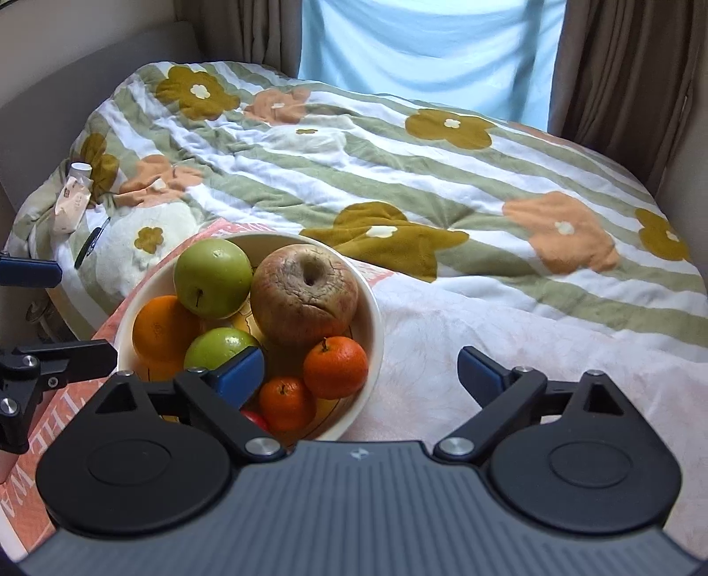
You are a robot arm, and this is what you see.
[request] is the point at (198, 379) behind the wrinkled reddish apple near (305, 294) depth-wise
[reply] no
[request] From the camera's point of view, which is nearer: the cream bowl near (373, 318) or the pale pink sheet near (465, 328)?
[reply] cream bowl
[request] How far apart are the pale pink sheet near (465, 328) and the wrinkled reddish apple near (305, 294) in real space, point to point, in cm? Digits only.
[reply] 13.3
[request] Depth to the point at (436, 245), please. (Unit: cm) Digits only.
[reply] 56.3
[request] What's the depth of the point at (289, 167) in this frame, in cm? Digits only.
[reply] 77.1
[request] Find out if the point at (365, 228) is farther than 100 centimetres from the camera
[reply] no
